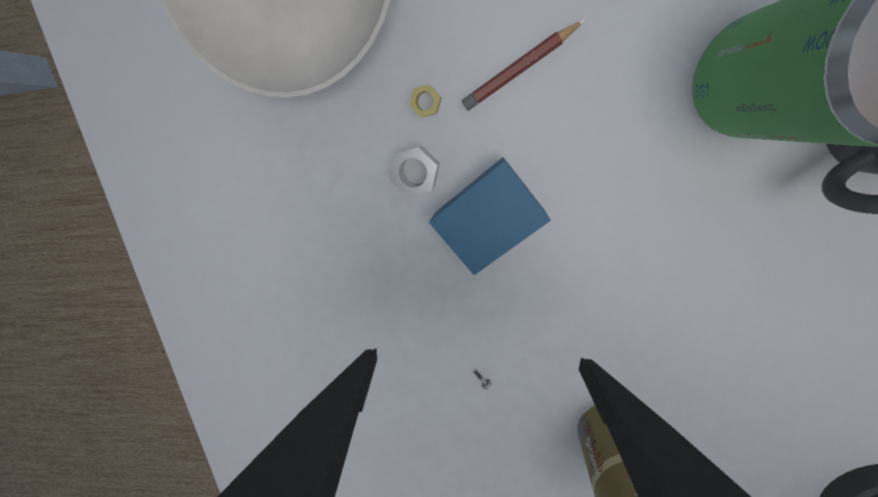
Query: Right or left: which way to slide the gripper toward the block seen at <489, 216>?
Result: Right.
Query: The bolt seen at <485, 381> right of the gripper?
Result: Yep.
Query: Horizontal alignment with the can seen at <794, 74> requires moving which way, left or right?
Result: Right.
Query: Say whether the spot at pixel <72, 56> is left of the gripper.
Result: Yep.
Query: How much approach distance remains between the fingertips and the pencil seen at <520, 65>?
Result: 13.6 cm.
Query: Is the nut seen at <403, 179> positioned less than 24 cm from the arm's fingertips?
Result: Yep.
